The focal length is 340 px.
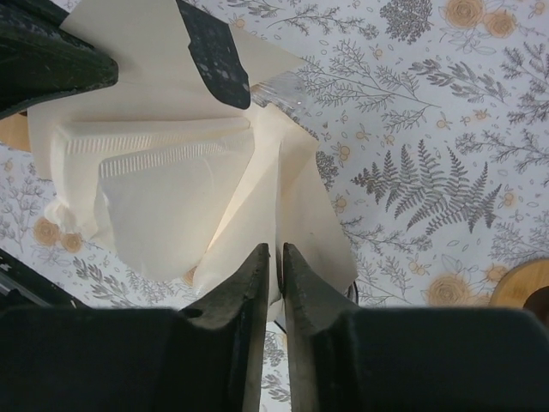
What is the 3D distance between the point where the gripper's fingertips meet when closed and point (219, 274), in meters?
0.076

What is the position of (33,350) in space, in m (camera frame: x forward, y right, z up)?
(0.031, -0.023, -0.013)

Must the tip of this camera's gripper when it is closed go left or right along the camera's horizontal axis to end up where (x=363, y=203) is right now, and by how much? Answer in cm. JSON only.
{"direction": "right", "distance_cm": 9.9}

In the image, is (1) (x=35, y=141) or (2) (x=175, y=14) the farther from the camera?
(1) (x=35, y=141)

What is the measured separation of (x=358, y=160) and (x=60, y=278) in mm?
410

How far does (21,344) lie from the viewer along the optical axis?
0.103 ft

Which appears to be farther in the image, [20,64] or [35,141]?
[35,141]

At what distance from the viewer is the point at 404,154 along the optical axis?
37.6 centimetres

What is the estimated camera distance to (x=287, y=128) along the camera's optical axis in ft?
0.696

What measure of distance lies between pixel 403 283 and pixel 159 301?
0.293m

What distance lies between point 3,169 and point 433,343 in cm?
58.1

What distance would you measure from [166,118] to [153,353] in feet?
0.494

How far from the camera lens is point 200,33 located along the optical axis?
100mm

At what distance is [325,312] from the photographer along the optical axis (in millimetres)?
74

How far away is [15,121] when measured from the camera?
28.2 centimetres

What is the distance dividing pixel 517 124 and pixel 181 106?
364 millimetres

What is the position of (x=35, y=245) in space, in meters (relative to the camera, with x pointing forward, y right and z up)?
(0.446, -0.325, -0.049)

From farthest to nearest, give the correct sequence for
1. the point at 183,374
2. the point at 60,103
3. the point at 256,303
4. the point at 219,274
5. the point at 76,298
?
the point at 76,298 → the point at 219,274 → the point at 60,103 → the point at 256,303 → the point at 183,374

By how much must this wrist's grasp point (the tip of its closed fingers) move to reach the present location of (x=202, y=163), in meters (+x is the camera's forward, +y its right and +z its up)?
(0.036, -0.040, 0.045)

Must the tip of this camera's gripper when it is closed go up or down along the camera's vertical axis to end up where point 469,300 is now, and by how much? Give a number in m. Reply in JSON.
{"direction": "down", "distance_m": 0.080}

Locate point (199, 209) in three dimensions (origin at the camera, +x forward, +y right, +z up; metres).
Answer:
(0.200, -0.047, 0.000)

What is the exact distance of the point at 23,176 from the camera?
45.1cm

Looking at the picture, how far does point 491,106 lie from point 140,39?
378 mm

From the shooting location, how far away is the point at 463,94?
14.45 inches

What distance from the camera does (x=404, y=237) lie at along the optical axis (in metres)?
0.374

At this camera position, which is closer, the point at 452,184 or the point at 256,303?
the point at 256,303

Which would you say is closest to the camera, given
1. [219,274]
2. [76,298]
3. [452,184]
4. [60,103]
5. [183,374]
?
[183,374]
